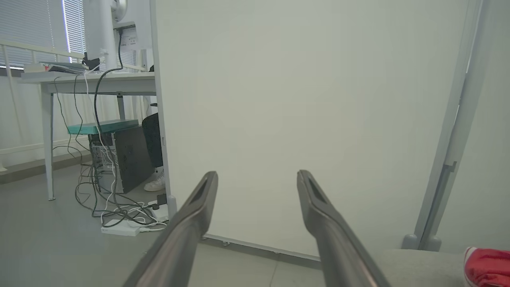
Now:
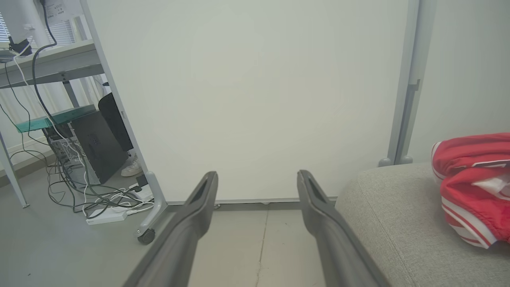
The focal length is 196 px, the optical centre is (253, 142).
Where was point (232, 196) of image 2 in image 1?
[243, 237]
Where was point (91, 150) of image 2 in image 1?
[123, 160]
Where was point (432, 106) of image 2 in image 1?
[469, 190]
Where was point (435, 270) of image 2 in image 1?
out of view
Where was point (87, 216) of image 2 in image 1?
[103, 223]
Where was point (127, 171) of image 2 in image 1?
[150, 186]
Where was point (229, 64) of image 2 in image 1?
[266, 114]
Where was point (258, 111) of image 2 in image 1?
[286, 160]
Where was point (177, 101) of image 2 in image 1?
[213, 138]
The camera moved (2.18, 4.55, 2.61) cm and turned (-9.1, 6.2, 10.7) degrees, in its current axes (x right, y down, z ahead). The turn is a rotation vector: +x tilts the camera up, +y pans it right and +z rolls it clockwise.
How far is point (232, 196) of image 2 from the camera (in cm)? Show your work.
In image 1: (243, 237)
Lens distortion: small
Corrected for the turn = (243, 237) rotated by (9.1, -6.2, -10.7) degrees = (237, 204)
Shift in y = 204 − 196 = 8 px, too small to triangulate
Depth ≈ 81.2 cm
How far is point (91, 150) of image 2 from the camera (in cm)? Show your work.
In image 1: (123, 160)
Lens distortion: small
Corrected for the turn = (123, 160) rotated by (9.1, -6.2, -10.7) degrees = (95, 157)
Shift in y = 157 − 150 = 7 px, too small to triangulate
Depth ≈ 119.2 cm
